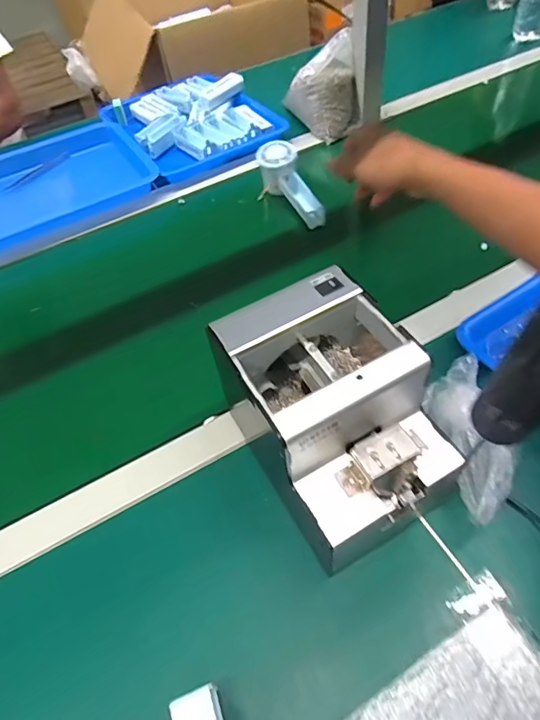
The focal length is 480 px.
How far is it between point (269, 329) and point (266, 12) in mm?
941

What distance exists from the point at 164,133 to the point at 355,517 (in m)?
0.74

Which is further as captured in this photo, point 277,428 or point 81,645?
point 81,645

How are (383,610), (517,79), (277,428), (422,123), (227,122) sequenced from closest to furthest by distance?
(277,428) < (383,610) < (227,122) < (517,79) < (422,123)

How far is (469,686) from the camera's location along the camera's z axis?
33.5 centimetres

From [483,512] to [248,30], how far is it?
1062mm

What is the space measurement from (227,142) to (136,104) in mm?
262

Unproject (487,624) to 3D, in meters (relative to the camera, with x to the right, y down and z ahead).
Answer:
(0.164, 0.199, 0.356)

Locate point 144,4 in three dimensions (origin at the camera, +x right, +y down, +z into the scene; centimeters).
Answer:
(-33.2, -94.0, 127.3)

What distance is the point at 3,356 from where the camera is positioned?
42.54 inches

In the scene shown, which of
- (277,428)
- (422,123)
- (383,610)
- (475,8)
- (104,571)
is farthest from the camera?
(422,123)

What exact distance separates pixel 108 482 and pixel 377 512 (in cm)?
28.0

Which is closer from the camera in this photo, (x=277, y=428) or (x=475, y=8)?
(x=277, y=428)

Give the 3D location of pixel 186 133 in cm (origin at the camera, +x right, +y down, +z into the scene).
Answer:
(-14.5, -39.4, 83.5)

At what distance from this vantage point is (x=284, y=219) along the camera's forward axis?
77.7 centimetres

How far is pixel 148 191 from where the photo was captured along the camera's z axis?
778 millimetres

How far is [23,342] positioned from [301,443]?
957mm

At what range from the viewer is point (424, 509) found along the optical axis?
407 mm

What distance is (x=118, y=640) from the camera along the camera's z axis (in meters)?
0.43

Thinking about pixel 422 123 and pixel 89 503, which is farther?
pixel 422 123

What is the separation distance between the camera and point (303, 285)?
1.285 ft

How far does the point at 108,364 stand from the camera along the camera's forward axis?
1158 millimetres

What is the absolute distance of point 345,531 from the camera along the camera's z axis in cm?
33.5
